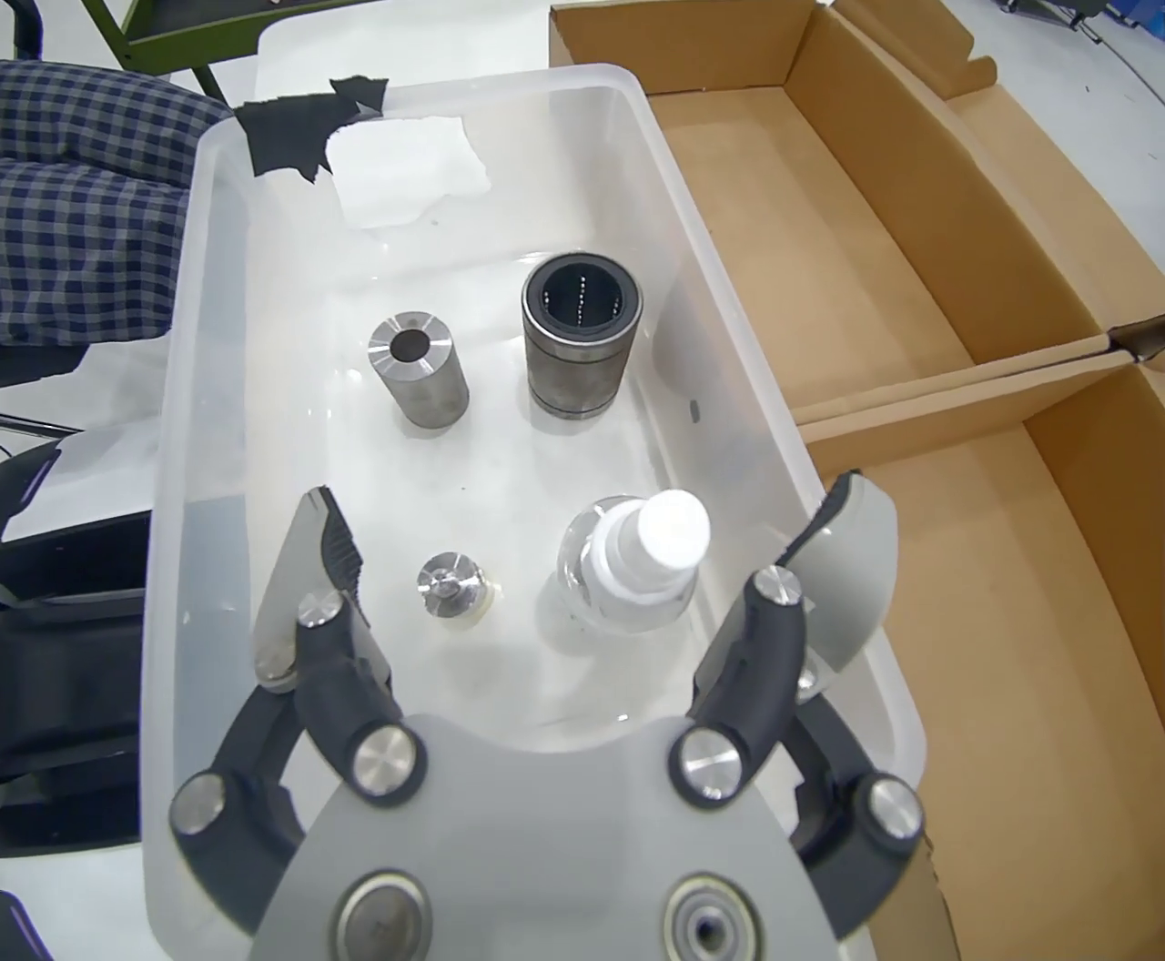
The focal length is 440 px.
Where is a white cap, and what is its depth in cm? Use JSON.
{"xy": [646, 564], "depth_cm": 8.3}
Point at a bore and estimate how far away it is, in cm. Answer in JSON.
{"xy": [410, 346], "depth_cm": 19.9}
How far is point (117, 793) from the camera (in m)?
0.397
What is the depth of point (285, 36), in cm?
36.4
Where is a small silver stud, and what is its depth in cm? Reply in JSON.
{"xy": [451, 581], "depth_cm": 16.4}
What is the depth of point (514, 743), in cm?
18.8
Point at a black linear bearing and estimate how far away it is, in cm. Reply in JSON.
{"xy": [581, 333], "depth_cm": 17.6}
